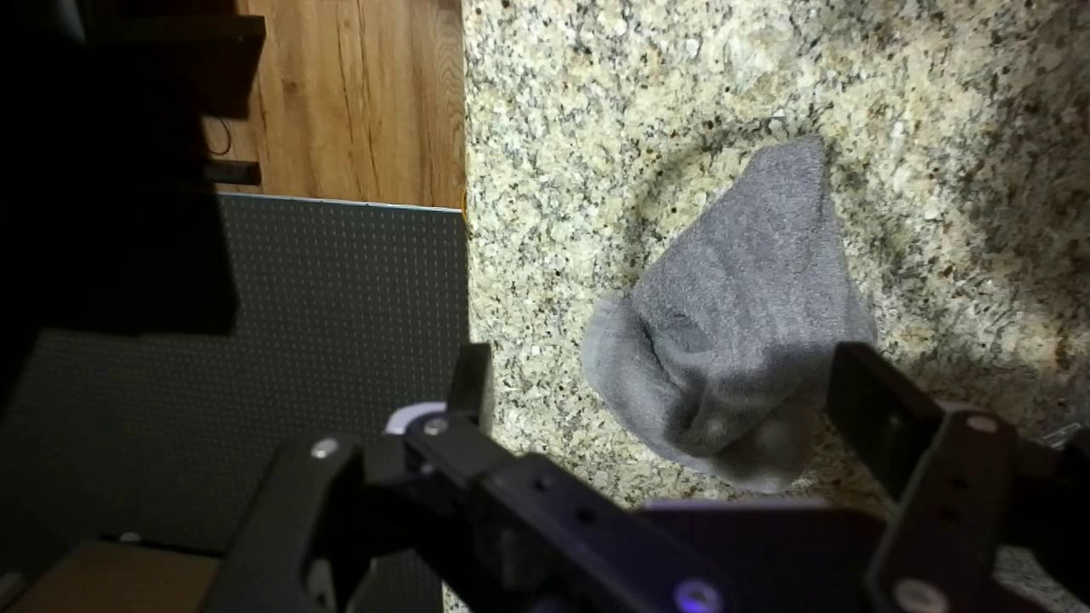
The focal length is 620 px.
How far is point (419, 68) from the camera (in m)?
1.367
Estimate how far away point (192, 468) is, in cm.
198.8
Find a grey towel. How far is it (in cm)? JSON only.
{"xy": [749, 272], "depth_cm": 38.6}
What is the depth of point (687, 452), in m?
0.429
